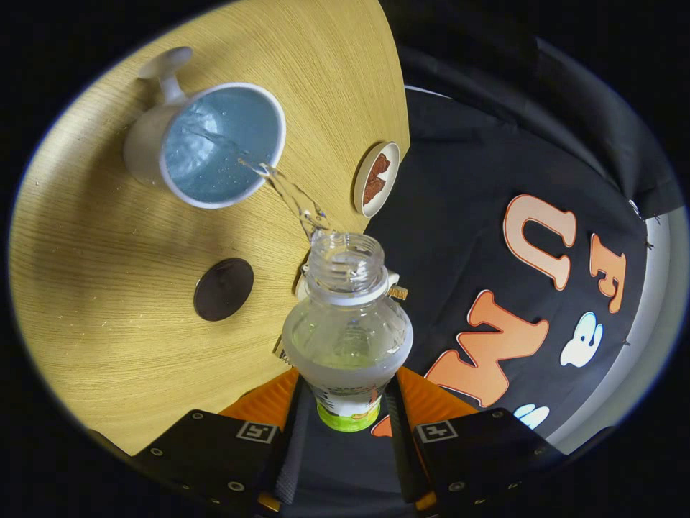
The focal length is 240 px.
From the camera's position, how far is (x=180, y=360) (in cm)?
21.2

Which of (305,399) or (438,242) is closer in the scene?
(305,399)

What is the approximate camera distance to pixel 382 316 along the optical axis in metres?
0.092

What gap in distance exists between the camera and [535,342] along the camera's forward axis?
0.481 metres

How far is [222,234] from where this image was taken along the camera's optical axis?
0.684ft

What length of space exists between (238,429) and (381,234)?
2.128ft

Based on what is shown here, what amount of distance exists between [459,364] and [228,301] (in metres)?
0.601

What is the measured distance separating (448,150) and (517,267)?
49.4 centimetres

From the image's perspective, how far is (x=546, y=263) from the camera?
1.710ft

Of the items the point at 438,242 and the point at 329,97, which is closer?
the point at 329,97

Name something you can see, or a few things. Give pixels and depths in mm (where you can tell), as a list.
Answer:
- wooden table (99, 288)
- dark round coaster (223, 290): 243 mm
- white mug (206, 144)
- small dish (377, 179)
- clear plastic bottle (348, 330)

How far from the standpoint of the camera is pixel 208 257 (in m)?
0.205

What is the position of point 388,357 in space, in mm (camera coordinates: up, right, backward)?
(-46, 18, -87)

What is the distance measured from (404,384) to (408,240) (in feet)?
1.903

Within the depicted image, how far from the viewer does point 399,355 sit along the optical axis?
0.090m

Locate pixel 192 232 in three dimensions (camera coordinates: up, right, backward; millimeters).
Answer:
(27, -132, -173)

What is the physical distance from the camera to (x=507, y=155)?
0.610 metres

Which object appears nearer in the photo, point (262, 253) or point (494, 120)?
point (262, 253)
